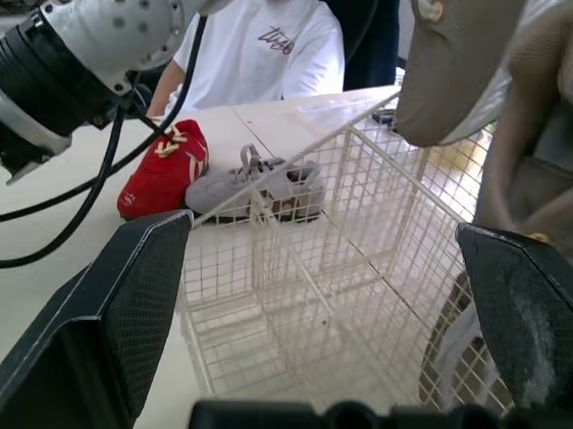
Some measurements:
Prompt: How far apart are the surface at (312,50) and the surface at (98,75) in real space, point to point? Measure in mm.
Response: 728

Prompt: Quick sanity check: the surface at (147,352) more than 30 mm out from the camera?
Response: Yes

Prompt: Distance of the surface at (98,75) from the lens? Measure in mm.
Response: 226

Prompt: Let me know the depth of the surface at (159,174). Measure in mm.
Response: 435

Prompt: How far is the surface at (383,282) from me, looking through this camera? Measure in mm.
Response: 367

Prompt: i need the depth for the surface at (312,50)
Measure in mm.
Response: 876

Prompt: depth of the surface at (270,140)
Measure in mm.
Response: 611

